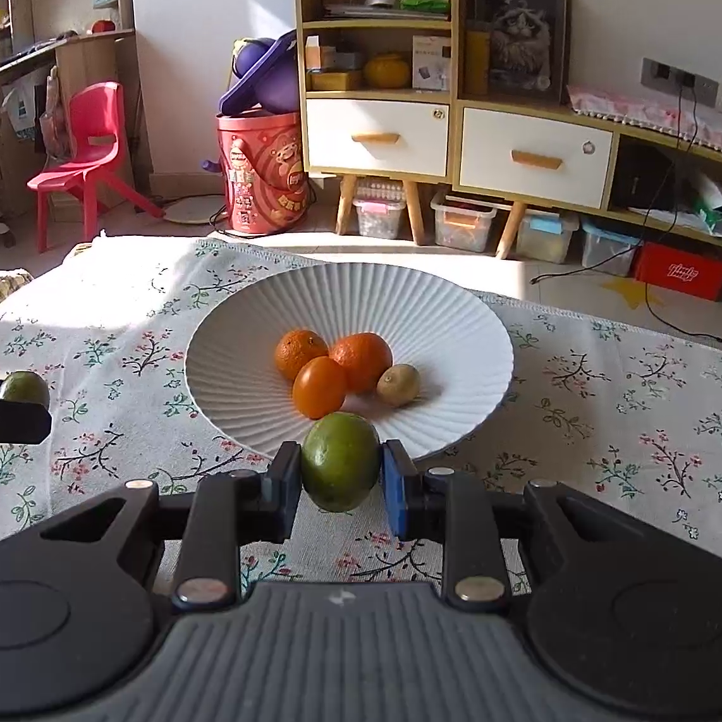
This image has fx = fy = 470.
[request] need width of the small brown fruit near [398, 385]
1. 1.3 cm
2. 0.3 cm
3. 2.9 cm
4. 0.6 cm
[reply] 3.
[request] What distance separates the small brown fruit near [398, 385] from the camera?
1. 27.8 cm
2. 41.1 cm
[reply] 1.
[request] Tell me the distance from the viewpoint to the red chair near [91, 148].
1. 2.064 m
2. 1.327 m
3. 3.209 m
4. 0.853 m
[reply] 2.
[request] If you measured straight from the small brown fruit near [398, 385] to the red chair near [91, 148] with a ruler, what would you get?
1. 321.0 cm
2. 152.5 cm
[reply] 2.
